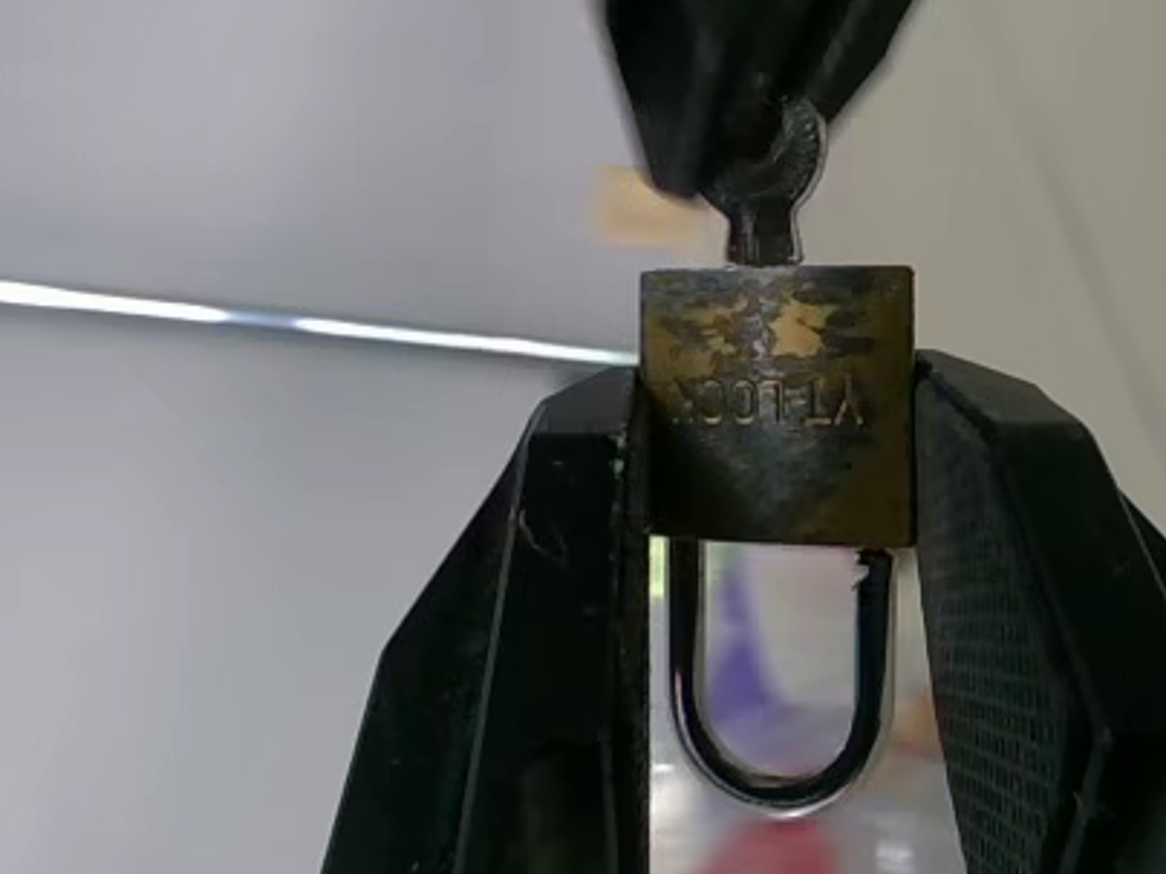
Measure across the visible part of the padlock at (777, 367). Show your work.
Real size ~ 2.3 cm
Edges: (777, 266), (777, 543)
Size in pixels = 543 - 266 = 277 px
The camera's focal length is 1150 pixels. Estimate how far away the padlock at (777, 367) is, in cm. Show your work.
Distance = focal length * real size / size in pixels = 1150 * 2.3 / 277 = 9.5 cm
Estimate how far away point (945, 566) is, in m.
0.086
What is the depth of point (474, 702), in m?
0.062
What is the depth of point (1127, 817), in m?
0.060
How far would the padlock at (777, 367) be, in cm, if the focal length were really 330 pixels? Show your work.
Distance = focal length * real size / size in pixels = 330 * 2.3 / 277 = 2.7 cm
